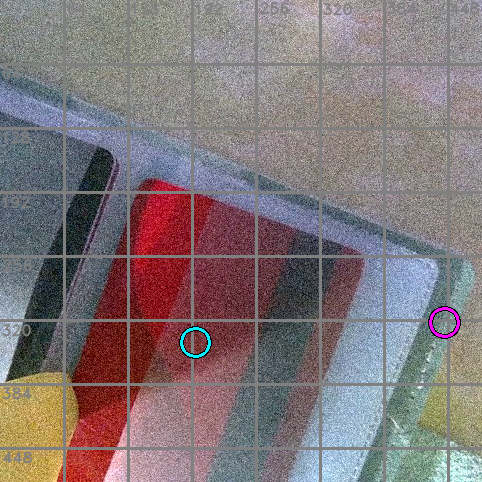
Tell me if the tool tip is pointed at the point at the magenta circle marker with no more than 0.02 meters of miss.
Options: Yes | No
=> No
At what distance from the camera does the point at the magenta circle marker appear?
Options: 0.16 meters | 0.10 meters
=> 0.10 meters
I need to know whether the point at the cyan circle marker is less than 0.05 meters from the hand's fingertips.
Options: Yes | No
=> Yes
